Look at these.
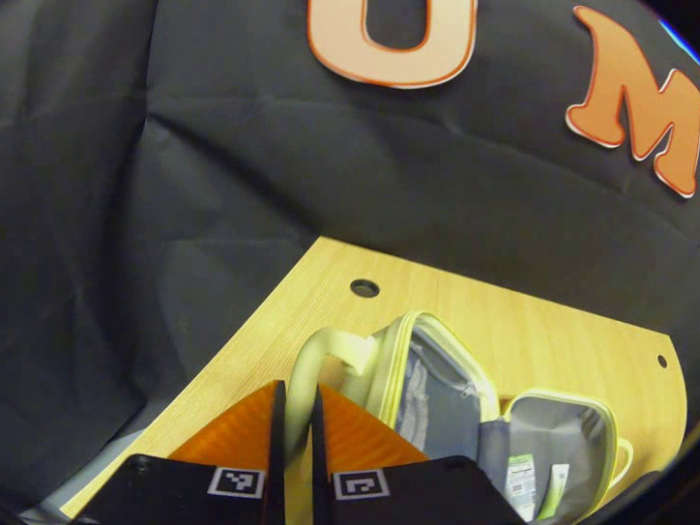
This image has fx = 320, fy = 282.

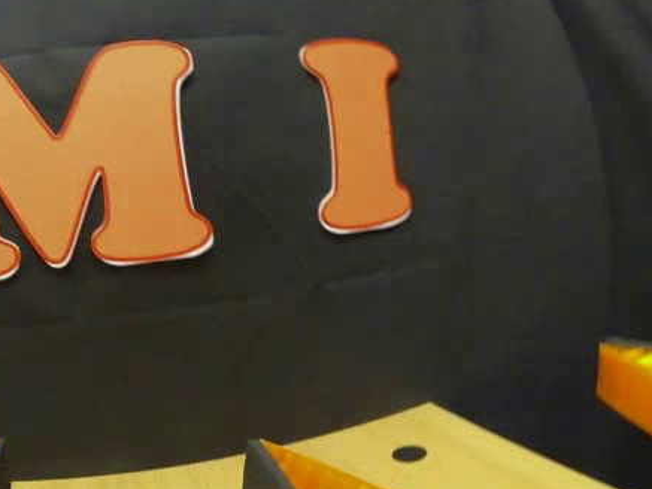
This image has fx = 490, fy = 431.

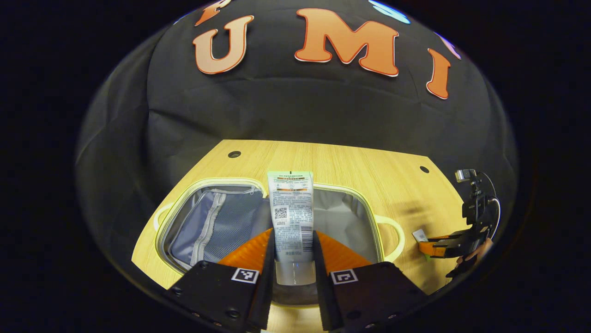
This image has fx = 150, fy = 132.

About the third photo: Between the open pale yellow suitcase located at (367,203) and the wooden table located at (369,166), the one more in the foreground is the open pale yellow suitcase.
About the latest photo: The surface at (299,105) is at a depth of 20.3in.
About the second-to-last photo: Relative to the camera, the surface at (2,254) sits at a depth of 20.0in.
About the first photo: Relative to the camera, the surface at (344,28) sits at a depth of 15.5in.
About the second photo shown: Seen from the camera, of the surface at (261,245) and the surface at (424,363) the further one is the surface at (424,363).
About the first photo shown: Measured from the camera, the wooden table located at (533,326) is 23.6in away.
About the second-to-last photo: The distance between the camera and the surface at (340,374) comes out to 30.0in.
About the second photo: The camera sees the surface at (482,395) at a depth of 35.9in.
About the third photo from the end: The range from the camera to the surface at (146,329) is 28.2in.
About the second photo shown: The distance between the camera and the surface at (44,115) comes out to 20.3in.
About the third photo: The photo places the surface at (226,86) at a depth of 18.4in.
